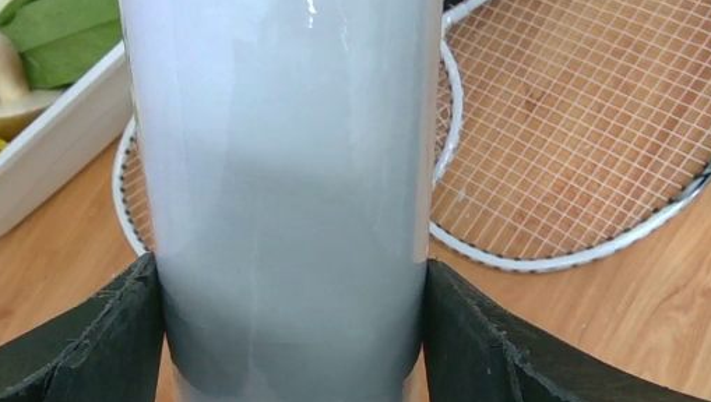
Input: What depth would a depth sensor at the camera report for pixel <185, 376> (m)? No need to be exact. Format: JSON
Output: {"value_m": 0.12}
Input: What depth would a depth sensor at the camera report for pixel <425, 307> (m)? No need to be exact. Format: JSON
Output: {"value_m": 0.13}
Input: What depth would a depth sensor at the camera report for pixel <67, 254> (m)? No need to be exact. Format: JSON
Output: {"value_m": 0.42}
